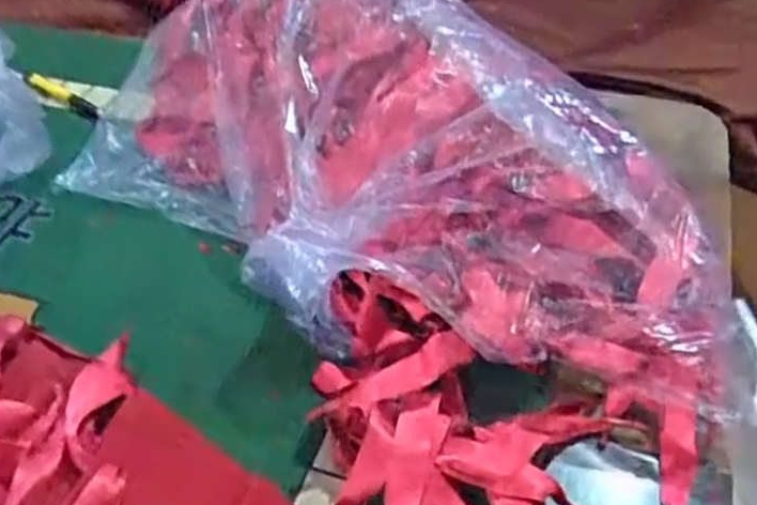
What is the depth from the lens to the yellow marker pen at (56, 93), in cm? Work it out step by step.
Edges: (22, 75), (99, 114)
Physical span across the line of sight: about 8.0 cm
Apparent span = sqrt((99 - 22)^2 + (114 - 75)^2) = 86 px
Focal length: about 800 px
Distance from the camera = focal length * physical span / apparent span = 800 * 8.0 / 86 = 74.4 cm
